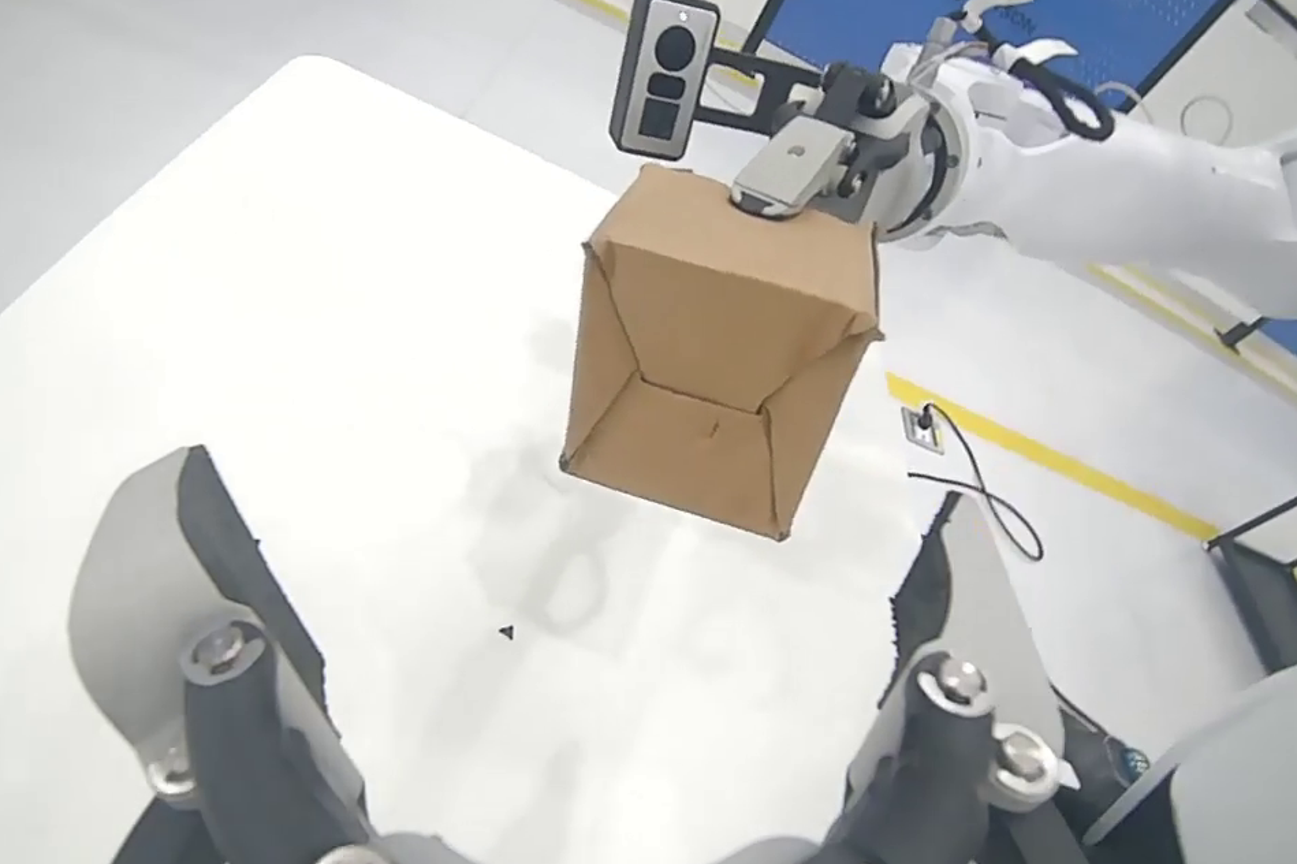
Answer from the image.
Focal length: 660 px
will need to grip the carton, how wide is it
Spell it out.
Eight centimetres.

